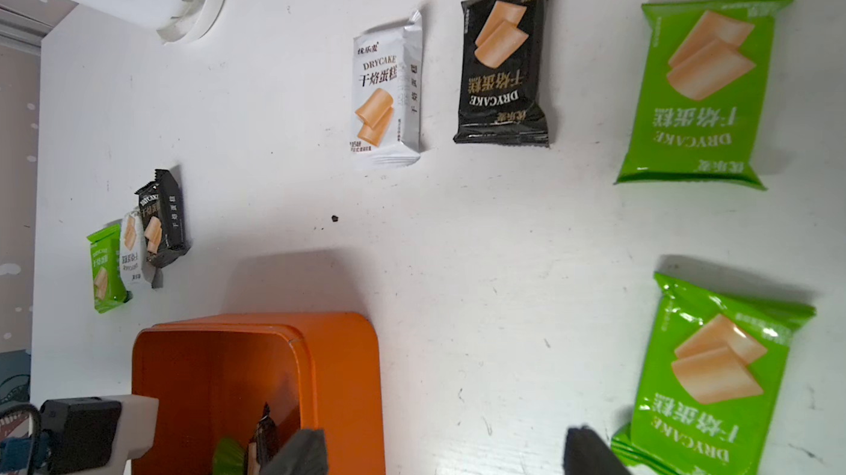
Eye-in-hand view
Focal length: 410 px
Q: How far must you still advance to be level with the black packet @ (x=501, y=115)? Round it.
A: 14 centimetres.
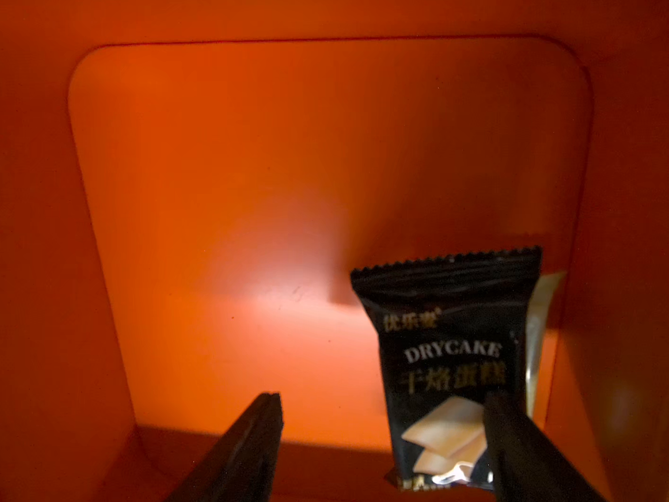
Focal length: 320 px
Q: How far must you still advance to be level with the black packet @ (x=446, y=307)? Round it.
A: 3 centimetres.
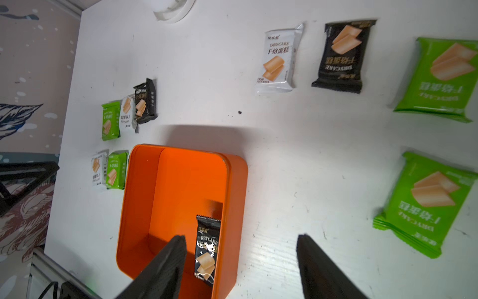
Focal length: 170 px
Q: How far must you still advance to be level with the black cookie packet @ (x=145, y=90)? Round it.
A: 28 centimetres.
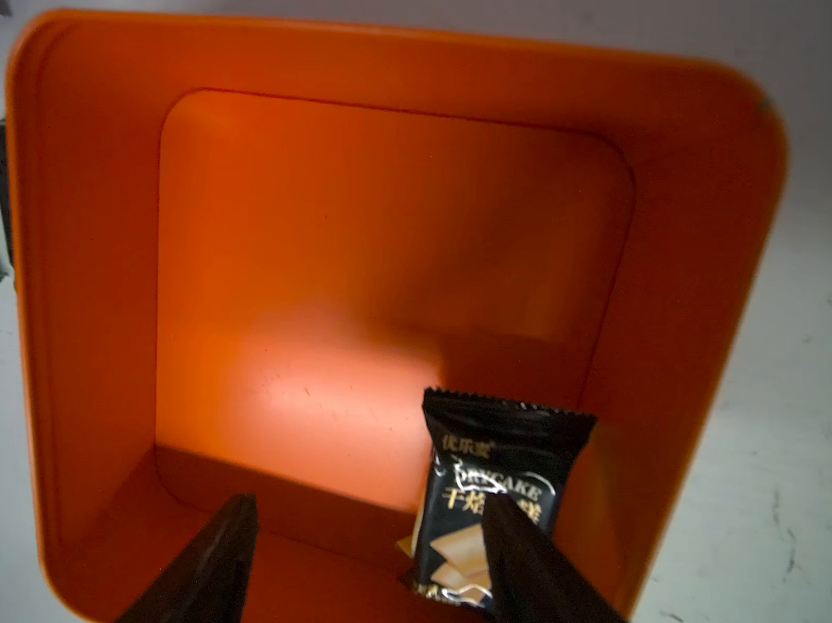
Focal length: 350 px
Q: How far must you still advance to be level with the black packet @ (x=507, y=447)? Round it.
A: 2 centimetres.
